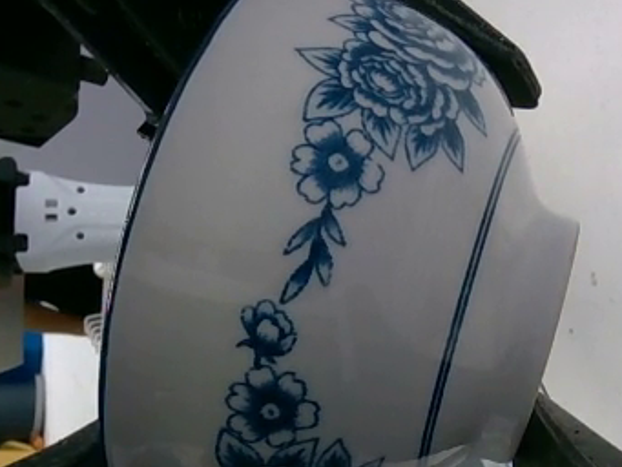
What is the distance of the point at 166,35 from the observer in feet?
0.589

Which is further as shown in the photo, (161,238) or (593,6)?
(593,6)

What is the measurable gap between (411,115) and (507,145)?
2.2 cm

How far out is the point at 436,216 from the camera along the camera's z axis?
4.05 inches

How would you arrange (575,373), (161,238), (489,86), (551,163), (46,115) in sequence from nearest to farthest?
1. (161,238)
2. (489,86)
3. (46,115)
4. (575,373)
5. (551,163)

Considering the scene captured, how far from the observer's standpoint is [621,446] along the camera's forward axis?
16.95 inches

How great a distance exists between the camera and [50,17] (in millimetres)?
292

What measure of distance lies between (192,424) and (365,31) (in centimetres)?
6.3

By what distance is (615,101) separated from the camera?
46.8 cm

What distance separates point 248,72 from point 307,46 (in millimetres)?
10

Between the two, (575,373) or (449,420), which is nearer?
(449,420)

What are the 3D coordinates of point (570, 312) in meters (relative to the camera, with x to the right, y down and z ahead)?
(0.180, 0.055, 0.484)

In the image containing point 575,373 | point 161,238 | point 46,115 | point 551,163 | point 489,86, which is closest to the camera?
point 161,238

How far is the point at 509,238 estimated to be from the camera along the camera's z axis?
0.110m

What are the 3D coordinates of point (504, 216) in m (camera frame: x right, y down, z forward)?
(0.030, -0.003, 0.111)

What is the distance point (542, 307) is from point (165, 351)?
60 millimetres

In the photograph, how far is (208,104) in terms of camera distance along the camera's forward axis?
99 mm

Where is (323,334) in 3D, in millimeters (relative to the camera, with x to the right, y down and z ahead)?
(2, 14, 96)

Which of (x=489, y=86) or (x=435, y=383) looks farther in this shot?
(x=489, y=86)

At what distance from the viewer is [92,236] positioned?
0.533 meters

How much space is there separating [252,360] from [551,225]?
0.190 feet

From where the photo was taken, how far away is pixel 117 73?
0.197 meters

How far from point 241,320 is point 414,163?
3.3cm
